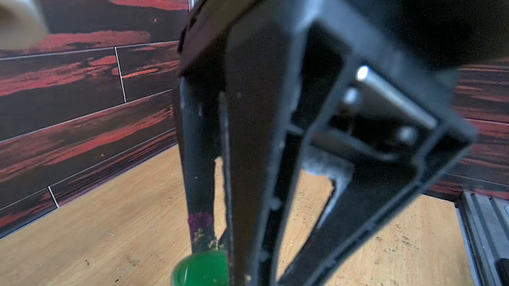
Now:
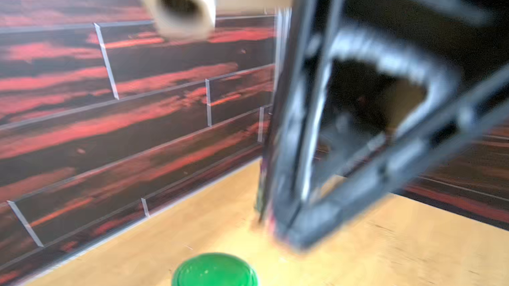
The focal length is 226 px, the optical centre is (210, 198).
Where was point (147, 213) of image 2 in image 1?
[56, 204]
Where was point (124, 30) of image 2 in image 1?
out of view
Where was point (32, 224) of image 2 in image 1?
out of view
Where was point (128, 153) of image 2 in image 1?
[18, 131]
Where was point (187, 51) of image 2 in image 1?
[84, 10]
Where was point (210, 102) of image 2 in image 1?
[123, 75]
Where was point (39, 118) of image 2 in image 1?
out of view
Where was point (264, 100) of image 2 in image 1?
hidden
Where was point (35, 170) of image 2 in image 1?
out of view
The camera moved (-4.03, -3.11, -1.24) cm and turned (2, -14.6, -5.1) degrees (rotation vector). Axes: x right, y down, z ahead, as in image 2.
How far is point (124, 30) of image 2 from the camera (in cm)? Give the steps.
In image 1: out of view, so can't triangulate
Depth by eye ≈ 38.8 cm
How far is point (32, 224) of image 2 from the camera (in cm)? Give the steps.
In image 1: out of view, so can't triangulate
Depth by eye ≈ 41.5 cm
